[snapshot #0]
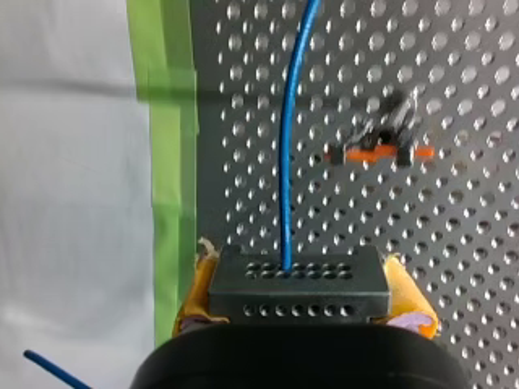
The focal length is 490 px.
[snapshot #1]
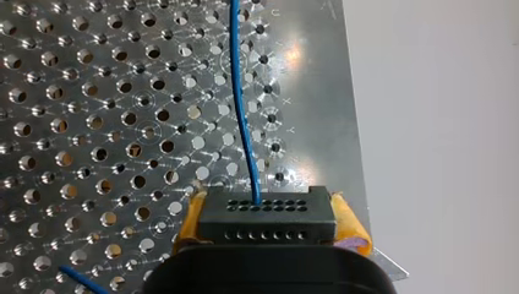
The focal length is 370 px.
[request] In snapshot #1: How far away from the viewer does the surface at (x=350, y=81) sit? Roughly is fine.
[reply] 259 mm
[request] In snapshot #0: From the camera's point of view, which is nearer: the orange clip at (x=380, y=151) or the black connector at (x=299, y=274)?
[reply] The black connector
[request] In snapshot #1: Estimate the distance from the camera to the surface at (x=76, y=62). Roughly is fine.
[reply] 224 mm
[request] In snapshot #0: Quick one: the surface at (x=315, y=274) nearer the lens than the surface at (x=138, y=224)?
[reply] Yep
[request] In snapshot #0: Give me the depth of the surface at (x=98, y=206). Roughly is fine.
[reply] 444 mm
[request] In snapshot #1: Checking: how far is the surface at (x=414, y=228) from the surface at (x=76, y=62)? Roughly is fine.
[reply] 263 mm
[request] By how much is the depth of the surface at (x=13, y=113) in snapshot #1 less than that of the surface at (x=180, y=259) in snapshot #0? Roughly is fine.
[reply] 207 mm
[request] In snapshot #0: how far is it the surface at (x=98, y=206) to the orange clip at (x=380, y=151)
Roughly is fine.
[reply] 253 mm
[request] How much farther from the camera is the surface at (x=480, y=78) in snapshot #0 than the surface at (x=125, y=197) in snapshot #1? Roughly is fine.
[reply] 77 mm
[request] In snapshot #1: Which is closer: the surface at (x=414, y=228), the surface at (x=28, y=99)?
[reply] The surface at (x=28, y=99)
